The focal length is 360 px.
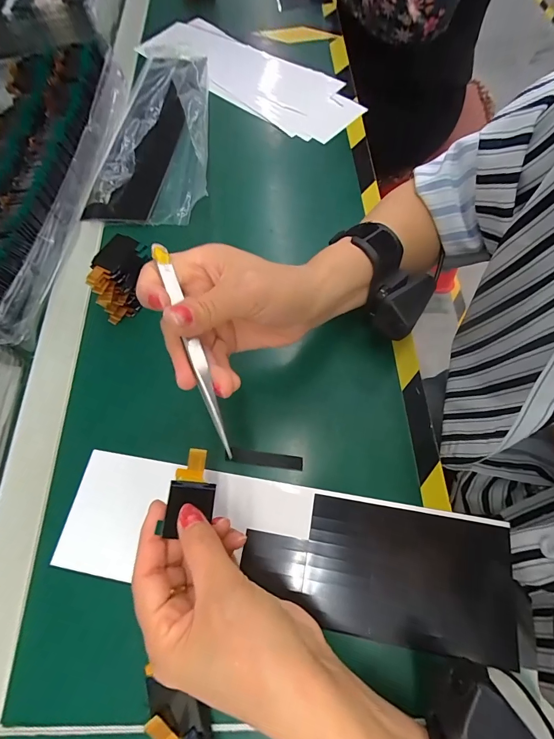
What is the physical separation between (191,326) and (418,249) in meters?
0.22

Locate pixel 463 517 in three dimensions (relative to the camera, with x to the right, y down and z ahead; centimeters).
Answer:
(13.1, 10.3, 25.2)

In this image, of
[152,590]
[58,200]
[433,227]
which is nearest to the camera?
[152,590]

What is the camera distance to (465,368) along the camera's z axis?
1.096 ft

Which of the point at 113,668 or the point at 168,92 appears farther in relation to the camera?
the point at 168,92

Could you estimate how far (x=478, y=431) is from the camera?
295 millimetres

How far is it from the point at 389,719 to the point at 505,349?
242 millimetres

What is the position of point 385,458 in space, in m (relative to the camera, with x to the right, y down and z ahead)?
(0.097, 0.080, 0.325)

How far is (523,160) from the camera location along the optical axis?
228 millimetres

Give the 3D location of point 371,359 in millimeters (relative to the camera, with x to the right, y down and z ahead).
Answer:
(83, -9, 318)

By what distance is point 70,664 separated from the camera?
23.4cm

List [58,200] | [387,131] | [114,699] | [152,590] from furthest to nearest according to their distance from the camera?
[387,131] → [58,200] → [114,699] → [152,590]

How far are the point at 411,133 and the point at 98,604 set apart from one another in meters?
0.91

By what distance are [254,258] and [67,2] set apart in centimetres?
63.0

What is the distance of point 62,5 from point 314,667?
832mm

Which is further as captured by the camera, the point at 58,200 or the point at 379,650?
the point at 58,200

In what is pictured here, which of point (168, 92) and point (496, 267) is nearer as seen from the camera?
point (496, 267)

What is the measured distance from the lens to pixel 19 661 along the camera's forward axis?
23.6 cm

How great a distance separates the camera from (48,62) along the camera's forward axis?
464mm

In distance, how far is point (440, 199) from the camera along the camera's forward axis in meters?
0.29

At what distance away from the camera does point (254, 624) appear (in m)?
0.17

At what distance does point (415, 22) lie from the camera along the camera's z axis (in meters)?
0.51

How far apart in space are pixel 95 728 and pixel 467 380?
368 mm
